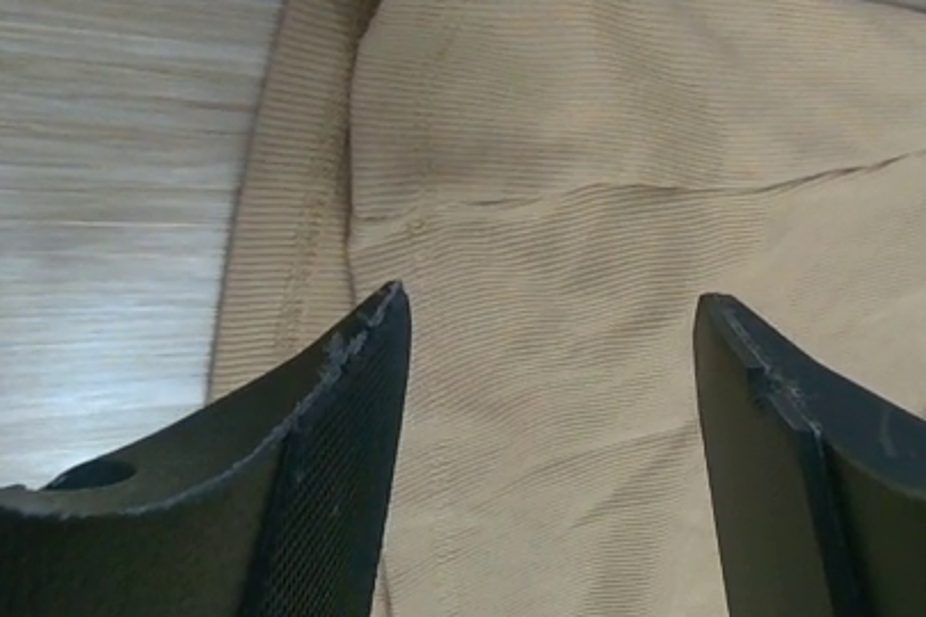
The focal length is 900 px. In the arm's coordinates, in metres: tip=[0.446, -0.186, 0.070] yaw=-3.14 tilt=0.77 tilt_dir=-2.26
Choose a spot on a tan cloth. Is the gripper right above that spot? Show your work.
Tan cloth: at (547, 122)
Going straight down, the gripper lands at: (429, 214)
Error right in the image: about 0.028 m
Error up in the image: about 0.017 m
Image right, in the arm's axes = (cos(yaw), sin(yaw)) = (cos(-3.14), sin(-3.14)) = (-1.000, -0.002)
Image up, in the arm's axes = (-sin(yaw), cos(yaw)) = (0.002, -1.000)
Move = error right * image right + error up * image up = 0.028 * (-1.000, -0.002) + 0.017 * (0.002, -1.000) = (-0.028, -0.017) m
Goal = tip + move = (0.446, -0.186) + (-0.028, -0.017) = (0.418, -0.203) m
Length of the move = sqrt((-0.028)^2 + (-0.017)^2) = 0.033 m
Lined up (within 0.02 m)? 0.033 >= 0.02, so no
